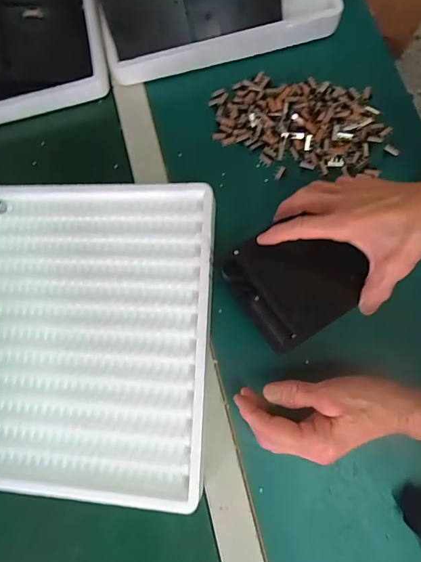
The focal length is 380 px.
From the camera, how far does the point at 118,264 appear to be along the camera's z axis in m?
0.418

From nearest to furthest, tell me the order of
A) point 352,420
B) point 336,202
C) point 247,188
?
point 352,420
point 336,202
point 247,188

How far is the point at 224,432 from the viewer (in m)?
0.401

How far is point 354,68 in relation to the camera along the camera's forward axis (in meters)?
0.475

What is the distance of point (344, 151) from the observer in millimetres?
435

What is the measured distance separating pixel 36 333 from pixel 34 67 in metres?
0.324

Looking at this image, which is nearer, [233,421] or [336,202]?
[336,202]

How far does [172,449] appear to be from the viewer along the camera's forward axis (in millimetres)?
374

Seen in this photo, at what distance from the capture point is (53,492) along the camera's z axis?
368 mm

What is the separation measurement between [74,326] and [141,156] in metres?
0.220

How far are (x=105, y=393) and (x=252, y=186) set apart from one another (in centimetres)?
28.2

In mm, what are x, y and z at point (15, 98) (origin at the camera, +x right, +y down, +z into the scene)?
(-248, -231, 457)

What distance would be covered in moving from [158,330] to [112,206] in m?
0.152

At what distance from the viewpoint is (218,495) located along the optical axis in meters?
0.386

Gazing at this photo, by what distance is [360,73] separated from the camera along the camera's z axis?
475 mm

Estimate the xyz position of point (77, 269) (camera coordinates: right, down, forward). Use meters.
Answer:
(-0.152, -0.013, 0.423)

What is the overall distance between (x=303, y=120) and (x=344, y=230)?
0.181 m

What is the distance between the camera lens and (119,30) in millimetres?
434

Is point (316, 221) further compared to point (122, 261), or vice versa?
point (122, 261)

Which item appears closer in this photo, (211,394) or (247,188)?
(211,394)

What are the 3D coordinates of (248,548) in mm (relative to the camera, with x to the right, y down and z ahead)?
(34, 252, 376)

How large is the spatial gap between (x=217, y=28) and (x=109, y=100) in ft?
0.538

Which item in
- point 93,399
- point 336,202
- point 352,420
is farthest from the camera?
point 93,399
